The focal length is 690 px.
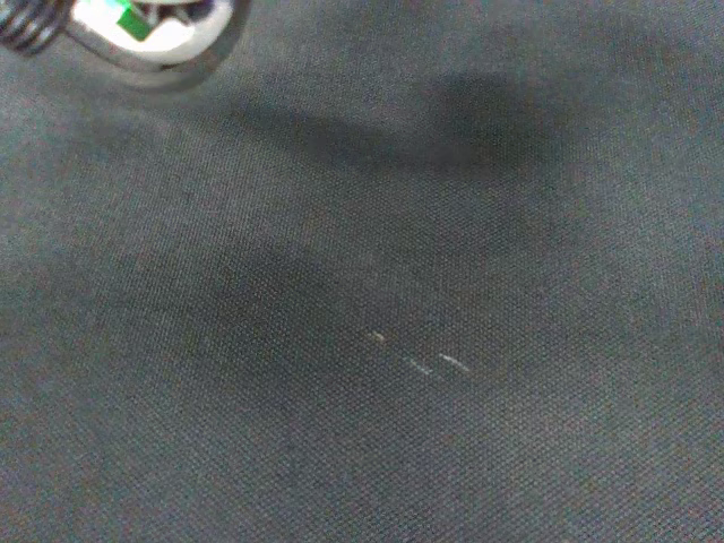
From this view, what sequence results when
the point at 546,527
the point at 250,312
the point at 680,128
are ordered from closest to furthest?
the point at 546,527
the point at 250,312
the point at 680,128

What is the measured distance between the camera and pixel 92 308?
0.133 m

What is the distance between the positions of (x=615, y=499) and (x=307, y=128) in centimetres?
9.8

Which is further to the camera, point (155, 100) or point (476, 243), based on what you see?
point (155, 100)

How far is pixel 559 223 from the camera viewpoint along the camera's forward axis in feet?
0.461

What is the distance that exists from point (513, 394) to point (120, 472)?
68 millimetres

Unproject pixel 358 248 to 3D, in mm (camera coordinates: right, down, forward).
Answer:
(-1, -5, 139)

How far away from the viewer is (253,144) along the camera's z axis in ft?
0.504

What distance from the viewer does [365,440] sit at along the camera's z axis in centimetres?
11.8

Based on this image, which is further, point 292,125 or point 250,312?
point 292,125

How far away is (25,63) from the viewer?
16.8 centimetres

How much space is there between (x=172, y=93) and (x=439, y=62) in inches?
2.49

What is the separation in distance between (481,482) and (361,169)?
70mm

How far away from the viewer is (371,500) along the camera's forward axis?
113 mm

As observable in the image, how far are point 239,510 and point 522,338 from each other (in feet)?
0.190

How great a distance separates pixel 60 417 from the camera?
0.122 meters

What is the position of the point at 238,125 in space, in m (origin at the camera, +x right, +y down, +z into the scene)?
(-0.029, -0.033, 0.157)

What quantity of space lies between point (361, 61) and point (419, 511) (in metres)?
0.105

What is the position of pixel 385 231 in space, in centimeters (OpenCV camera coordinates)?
(0.4, -0.8, 14.1)

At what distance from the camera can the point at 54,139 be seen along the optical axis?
0.155 m

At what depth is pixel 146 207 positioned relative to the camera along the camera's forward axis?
0.145 m

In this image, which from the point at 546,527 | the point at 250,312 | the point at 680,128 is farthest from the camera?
the point at 680,128

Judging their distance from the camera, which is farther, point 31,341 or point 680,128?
point 680,128
